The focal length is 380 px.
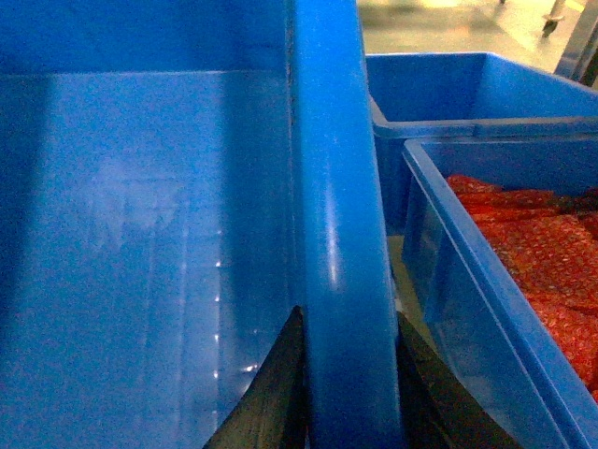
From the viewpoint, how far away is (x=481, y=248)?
0.914ft

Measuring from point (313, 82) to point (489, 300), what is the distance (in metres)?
0.213

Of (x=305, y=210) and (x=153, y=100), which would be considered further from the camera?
(x=153, y=100)

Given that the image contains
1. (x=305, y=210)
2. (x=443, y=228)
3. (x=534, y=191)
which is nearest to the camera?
(x=305, y=210)

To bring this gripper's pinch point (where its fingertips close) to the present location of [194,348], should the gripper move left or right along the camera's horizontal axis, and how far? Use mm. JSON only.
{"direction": "left", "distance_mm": 72}

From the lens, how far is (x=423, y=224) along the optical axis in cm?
37.5

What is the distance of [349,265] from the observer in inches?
2.93

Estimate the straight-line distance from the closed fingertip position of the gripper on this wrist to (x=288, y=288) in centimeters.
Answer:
13.6

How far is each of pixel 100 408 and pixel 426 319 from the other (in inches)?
12.55

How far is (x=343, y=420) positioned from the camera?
0.069 metres

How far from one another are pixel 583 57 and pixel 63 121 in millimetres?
813

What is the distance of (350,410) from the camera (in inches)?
2.72

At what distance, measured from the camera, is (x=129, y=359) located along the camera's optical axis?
0.210 meters

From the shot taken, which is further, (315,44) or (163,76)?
(163,76)

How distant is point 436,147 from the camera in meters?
0.451

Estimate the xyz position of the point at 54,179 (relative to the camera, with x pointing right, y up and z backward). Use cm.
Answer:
(-16.9, 3.6, -25.2)

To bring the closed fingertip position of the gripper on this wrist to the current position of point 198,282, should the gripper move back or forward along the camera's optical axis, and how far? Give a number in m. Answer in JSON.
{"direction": "forward", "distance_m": 0.126}

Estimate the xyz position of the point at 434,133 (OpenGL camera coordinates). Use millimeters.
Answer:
(158, 122, -462)

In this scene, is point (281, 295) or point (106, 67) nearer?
point (281, 295)

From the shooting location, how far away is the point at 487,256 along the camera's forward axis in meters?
0.270

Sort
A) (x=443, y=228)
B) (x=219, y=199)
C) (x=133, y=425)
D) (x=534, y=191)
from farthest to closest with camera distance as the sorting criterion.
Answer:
(x=534, y=191) > (x=443, y=228) > (x=219, y=199) > (x=133, y=425)

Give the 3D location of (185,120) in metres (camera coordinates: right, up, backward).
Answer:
(-0.086, 0.080, -0.269)

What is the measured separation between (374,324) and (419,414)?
0.057ft

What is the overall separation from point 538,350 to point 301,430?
0.196m

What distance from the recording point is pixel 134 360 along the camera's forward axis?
8.27 inches

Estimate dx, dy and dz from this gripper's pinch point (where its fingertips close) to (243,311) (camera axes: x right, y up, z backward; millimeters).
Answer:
(-46, -24, -120)
